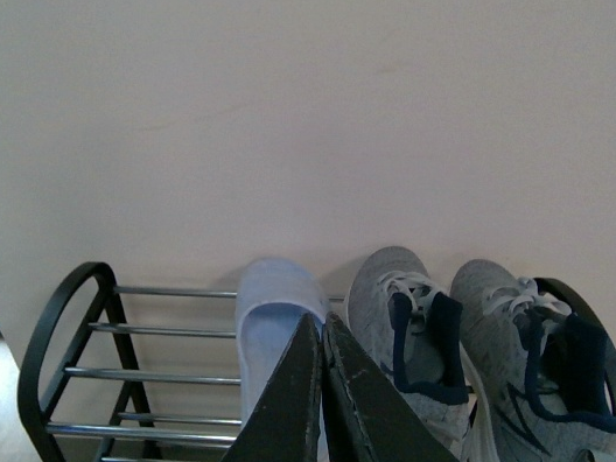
Camera distance of the sandal seen at (271, 303) in mm? Tell me briefly.
About 467 mm from the camera.
How far is it from the sandal seen at (271, 303) over to the rack seen at (68, 294) in mm? Answer in a sentence.
I'd say 194 mm.
The surface at (278, 57) or the surface at (485, 242), which one's closer? Tell me briefly.
The surface at (278, 57), by the look of it.
Distance from camera to the surface at (590, 256) minus distance to the surface at (223, 153): what is it in mm? Answer in a sentence.
I'd say 90 mm.
Give me the depth of the rack seen at (68, 294). Measure in mm. Answer in a sentence.
I'd estimate 428 mm.
Measure how far the surface at (278, 57) and the surface at (590, 256) are from each other. Measure in mm. Answer in a sentence.
The distance is about 429 mm.
If I drew a straight line from the surface at (92, 61) to the surface at (223, 153), how long would it be in mm? Tell me briefly.
148 mm
Please report the distance between the lens and the surface at (386, 5). Measure in mm. Tell me briefly.
Roughly 399 mm from the viewpoint.
